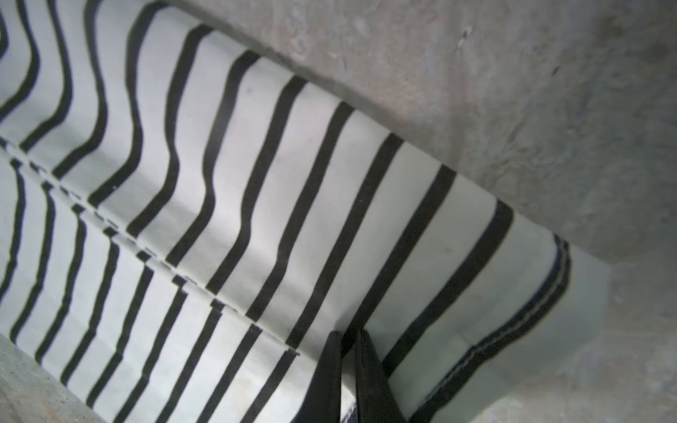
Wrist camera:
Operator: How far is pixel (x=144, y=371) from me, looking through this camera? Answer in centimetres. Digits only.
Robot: 12.2
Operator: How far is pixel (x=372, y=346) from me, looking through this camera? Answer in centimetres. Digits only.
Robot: 8.2
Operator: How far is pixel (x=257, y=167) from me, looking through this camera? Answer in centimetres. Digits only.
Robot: 8.4
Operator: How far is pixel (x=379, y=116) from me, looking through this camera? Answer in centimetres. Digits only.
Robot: 8.0
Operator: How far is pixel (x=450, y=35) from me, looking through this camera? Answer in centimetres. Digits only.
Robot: 7.2
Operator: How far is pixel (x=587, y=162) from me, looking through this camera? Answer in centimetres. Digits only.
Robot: 7.1
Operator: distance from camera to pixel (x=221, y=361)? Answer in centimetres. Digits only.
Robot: 11.0
